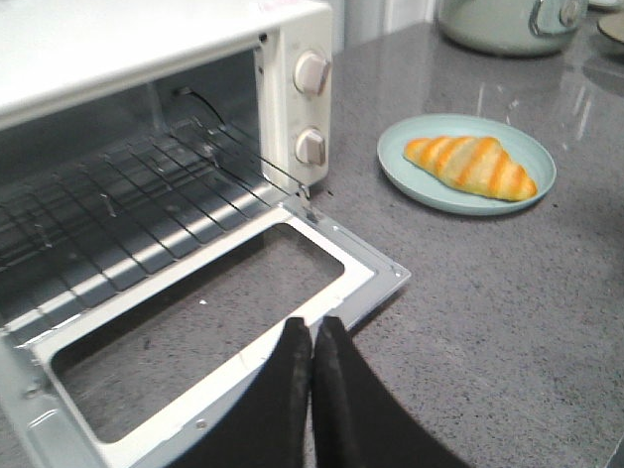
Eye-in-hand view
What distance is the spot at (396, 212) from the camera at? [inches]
20.7in

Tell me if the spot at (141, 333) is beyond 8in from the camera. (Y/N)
Y

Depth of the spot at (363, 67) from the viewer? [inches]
32.1in

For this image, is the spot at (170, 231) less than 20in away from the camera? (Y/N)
Y

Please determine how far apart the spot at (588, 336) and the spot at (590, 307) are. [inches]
1.3in

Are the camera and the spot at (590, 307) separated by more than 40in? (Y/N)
N

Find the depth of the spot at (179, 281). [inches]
17.5in

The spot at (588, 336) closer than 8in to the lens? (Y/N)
N

